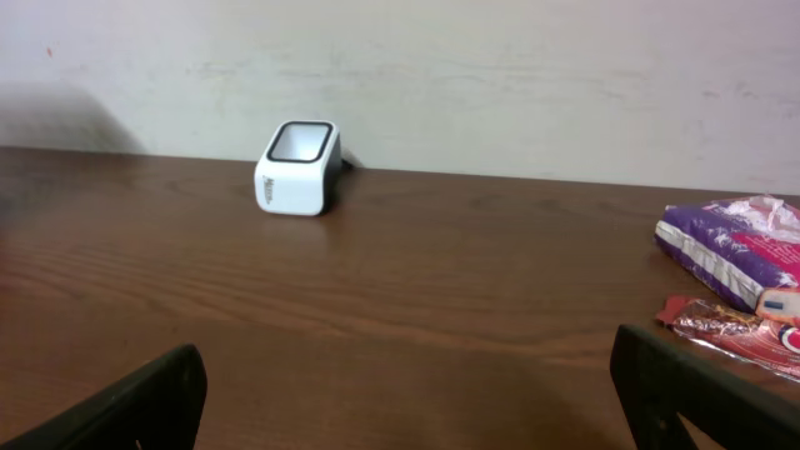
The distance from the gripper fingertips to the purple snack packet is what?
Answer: 0.399 m
